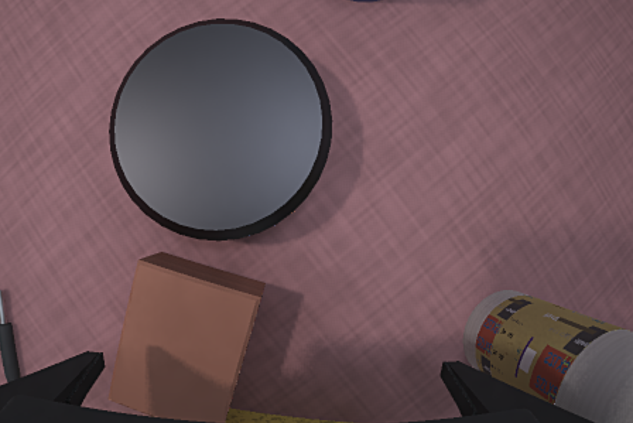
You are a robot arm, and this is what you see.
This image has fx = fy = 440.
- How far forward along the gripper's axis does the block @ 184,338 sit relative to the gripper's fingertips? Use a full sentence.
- The remaining forward travel before the fingers are even with the block @ 184,338 is 1.0 inches.
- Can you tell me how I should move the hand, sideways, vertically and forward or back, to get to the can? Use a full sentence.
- To touch the can, the robot must shift its gripper 0.7 inches to the left, 2.8 inches up and 1.6 inches forward.
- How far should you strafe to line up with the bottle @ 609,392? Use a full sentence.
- To line the gripper up with the bottle @ 609,392, it needs to move 3.5 inches to the right.
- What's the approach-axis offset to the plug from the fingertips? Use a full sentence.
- For the fingertips to be even with the plug, the arm must advance 1.9 inches.
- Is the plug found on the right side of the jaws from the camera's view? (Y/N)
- N
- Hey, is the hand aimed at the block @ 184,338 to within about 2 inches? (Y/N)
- Y
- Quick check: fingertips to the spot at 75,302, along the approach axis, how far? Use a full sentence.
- For the fingertips to be even with the spot at 75,302, the arm must advance 2.4 inches.
